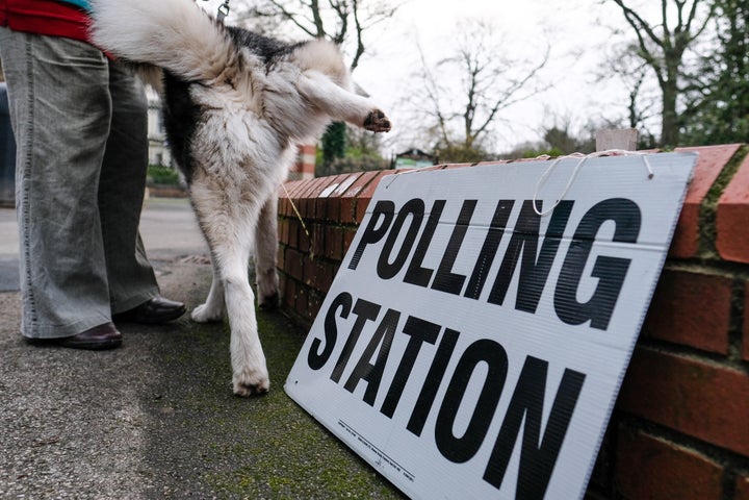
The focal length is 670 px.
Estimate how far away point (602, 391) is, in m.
0.805
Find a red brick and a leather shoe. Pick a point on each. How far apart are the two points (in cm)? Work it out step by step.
Red brick: pixel (698, 196), depth ≈ 82.8 cm
Leather shoe: pixel (152, 311), depth ≈ 170.4 cm
Offset in the image plane ≈ 99.4 cm
Depth offset = 170.4 - 82.8 = 87.6 cm
Straight-line distance = √(offset in the image plane² + depth offset²) = √(99.4² + 87.6²) = 132.5 cm
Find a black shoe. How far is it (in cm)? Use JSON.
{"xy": [86, 339], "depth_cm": 143.4}
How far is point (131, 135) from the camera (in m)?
1.677
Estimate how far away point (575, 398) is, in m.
0.826
